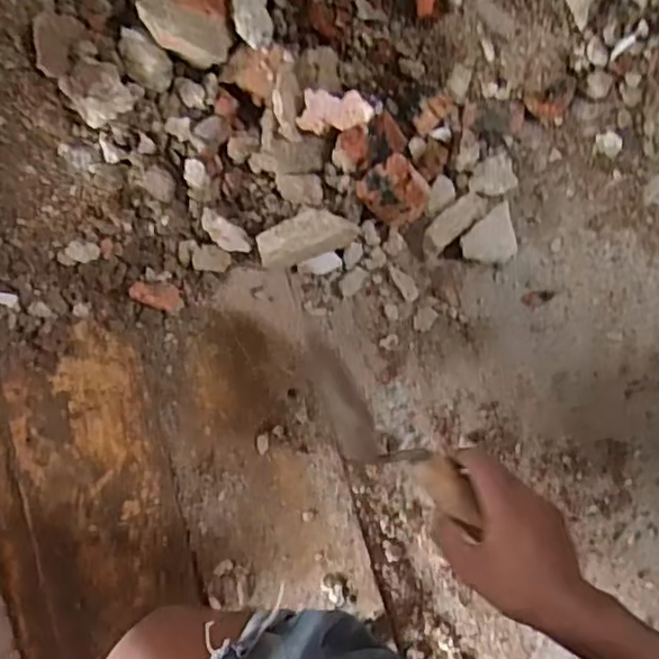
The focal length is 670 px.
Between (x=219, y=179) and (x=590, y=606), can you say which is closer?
(x=590, y=606)

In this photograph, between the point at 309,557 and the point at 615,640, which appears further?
the point at 309,557

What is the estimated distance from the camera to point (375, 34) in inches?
23.29

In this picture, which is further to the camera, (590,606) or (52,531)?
(52,531)

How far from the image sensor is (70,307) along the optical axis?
62.9 centimetres

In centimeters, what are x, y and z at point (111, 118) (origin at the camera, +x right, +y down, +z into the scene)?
(-17.4, -16.8, 53.7)

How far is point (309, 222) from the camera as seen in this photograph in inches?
22.74

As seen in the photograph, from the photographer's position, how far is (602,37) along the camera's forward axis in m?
0.591

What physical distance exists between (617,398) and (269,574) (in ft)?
1.130

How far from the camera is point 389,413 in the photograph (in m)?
0.616

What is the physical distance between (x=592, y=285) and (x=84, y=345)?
469 mm

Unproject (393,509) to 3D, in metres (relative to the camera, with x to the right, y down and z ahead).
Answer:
(0.057, 0.162, 0.605)

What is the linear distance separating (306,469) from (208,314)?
0.168m

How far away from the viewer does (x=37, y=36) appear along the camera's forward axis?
1.672 ft

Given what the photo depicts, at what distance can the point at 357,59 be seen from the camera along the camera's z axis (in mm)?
603

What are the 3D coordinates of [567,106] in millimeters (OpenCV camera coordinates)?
(211, -198, 598)

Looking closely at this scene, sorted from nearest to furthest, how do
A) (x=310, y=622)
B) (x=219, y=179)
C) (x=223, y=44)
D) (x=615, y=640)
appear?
(x=310, y=622) < (x=615, y=640) < (x=223, y=44) < (x=219, y=179)

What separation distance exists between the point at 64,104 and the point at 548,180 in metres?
0.421

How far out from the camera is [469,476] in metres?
0.513

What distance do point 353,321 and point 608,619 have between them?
316 millimetres

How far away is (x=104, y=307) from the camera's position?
0.628 meters

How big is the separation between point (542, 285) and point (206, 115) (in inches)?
13.04

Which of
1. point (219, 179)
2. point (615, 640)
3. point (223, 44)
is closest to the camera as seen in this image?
point (615, 640)
